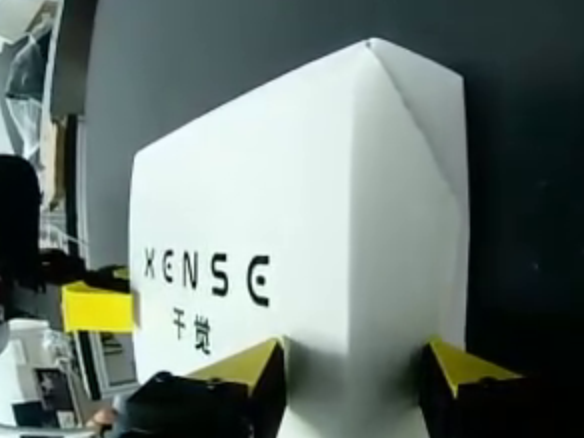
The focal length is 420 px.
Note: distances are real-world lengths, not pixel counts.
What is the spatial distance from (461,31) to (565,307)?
9.3 cm

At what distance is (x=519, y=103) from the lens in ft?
0.349

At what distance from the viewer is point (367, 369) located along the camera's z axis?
0.312 feet

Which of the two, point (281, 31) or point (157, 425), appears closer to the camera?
point (157, 425)

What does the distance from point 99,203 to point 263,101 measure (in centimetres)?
57.1

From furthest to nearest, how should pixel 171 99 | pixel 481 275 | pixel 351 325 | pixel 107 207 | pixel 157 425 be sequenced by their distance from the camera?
pixel 107 207 > pixel 171 99 > pixel 481 275 > pixel 351 325 > pixel 157 425

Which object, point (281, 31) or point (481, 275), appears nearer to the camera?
point (481, 275)

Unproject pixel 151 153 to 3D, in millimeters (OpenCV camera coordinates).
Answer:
(-73, -32, 206)

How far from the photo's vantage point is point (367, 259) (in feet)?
0.313

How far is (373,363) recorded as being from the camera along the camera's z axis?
96 millimetres

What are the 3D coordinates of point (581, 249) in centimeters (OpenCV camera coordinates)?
(7.7, 1.0, 9.4)

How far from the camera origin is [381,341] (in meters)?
0.097

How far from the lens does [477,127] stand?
0.119 m

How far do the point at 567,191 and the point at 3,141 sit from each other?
128.23 inches

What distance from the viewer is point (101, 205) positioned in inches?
23.75

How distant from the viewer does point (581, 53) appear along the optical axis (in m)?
0.089

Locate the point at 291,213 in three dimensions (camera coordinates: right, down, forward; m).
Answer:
(0.000, -0.002, 0.111)

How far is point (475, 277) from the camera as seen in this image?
0.123 m

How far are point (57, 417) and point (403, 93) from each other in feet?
11.295

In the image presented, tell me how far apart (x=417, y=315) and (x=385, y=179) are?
36 mm

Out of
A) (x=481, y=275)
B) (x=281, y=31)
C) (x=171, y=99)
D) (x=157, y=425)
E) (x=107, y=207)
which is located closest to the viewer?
(x=157, y=425)

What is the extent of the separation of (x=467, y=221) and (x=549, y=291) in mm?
33

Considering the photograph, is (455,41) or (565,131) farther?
(455,41)
